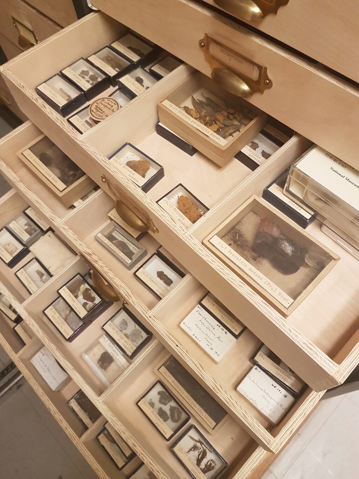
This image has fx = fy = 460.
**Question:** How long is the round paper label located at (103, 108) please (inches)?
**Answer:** Roughly 1.7 in at its longest.

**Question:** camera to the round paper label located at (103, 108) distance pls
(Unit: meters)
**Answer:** I'd say 0.633 m.

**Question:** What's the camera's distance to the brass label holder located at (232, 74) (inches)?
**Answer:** I'd say 18.7 in.

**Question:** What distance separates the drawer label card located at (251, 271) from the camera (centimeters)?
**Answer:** 49.4 cm or so.

